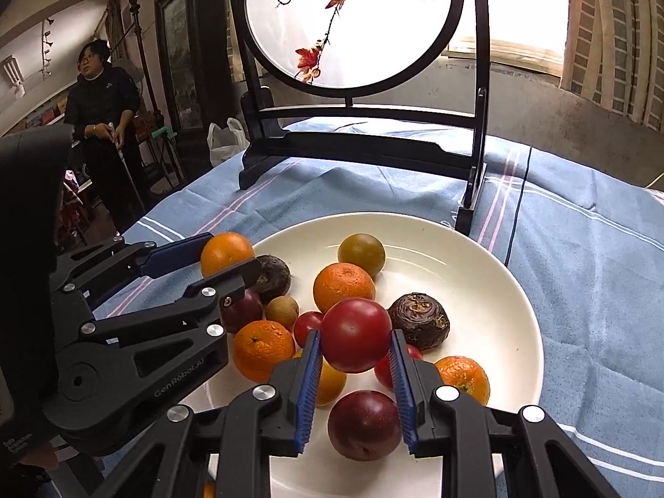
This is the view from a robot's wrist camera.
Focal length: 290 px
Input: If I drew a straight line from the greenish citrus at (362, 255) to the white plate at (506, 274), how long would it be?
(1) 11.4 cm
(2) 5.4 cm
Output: 1
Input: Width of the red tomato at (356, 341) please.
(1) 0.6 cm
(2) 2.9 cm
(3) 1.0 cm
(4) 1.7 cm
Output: 2
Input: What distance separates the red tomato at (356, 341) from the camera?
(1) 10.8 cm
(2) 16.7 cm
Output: 1
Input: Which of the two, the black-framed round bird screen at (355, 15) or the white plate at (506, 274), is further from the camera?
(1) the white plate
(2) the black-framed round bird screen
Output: 2
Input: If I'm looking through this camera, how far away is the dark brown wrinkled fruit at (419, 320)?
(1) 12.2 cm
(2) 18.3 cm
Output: 2
